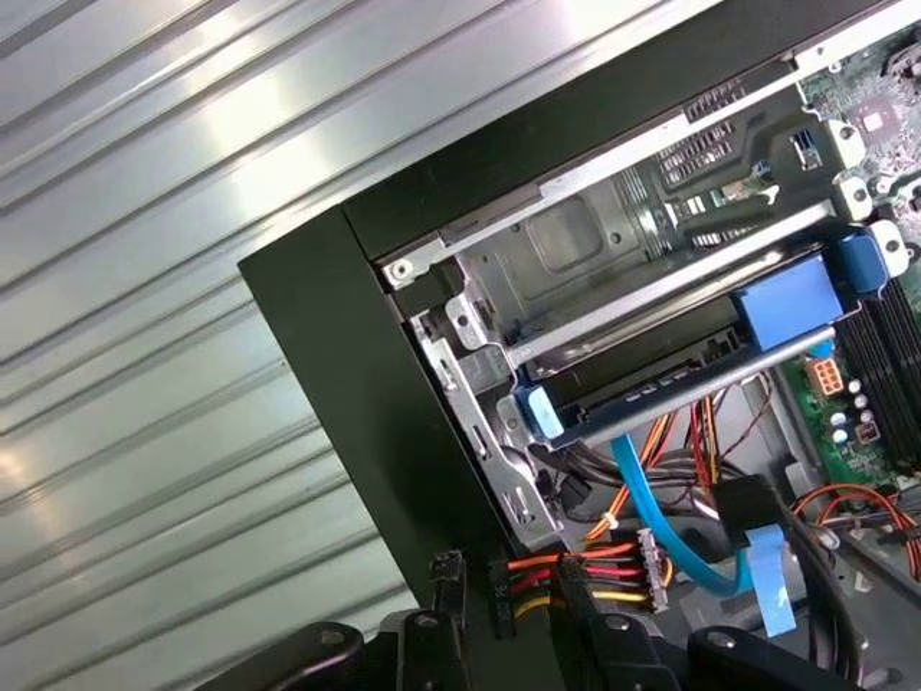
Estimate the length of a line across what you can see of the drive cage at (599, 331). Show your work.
True span: about 13.9 cm
Opposite edges: (449, 409), (868, 194)
Apparent span = sqrt((868 - 449)^2 + (409 - 194)^2) = 471 px
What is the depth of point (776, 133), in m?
0.18
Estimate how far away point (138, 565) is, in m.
0.36
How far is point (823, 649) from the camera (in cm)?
23.0
